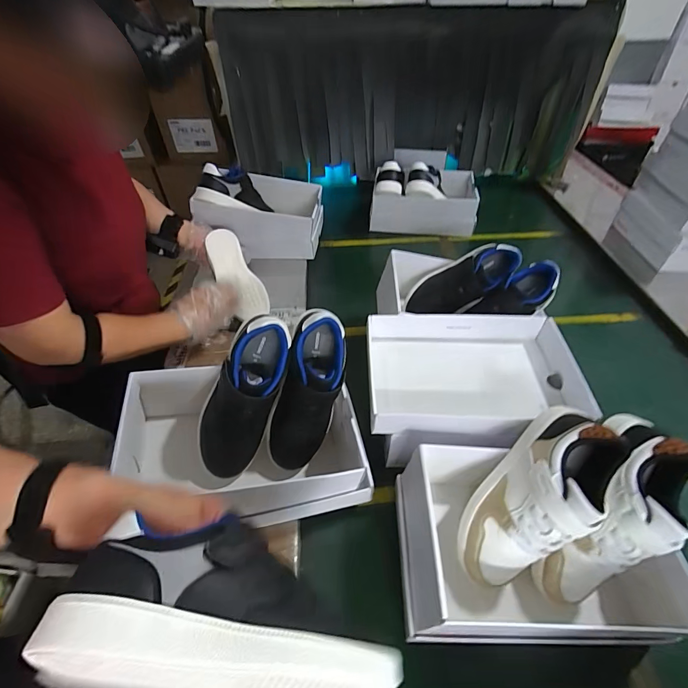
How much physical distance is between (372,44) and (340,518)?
45.39 inches

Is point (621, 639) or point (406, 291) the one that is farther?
point (406, 291)

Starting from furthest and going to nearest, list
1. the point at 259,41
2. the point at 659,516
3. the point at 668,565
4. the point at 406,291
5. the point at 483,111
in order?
the point at 483,111
the point at 259,41
the point at 406,291
the point at 668,565
the point at 659,516

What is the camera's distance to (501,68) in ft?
3.49

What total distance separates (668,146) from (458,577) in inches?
44.28

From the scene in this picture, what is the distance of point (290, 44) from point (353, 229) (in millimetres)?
538

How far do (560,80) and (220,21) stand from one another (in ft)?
3.19

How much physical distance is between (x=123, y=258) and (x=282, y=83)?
77.1cm

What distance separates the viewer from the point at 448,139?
4.016 ft

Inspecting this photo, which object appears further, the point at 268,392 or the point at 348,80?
the point at 348,80

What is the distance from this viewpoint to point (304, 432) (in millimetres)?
505

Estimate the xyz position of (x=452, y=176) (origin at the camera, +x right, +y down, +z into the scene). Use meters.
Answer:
(0.338, -0.521, 1.155)

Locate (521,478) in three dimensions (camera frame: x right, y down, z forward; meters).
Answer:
(0.207, 0.157, 0.434)

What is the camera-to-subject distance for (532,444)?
1.466 feet

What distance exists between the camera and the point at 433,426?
506 millimetres

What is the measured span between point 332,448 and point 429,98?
3.590ft

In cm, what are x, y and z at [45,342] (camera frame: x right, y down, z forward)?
(-39.0, -0.2, 48.6)

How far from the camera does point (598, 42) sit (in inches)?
39.84

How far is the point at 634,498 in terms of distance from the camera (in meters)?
0.39

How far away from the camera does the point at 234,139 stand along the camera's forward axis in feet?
3.73

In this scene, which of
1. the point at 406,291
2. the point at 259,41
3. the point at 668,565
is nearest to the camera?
the point at 668,565

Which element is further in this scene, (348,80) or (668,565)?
(348,80)

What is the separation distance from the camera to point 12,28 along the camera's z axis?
1.282ft
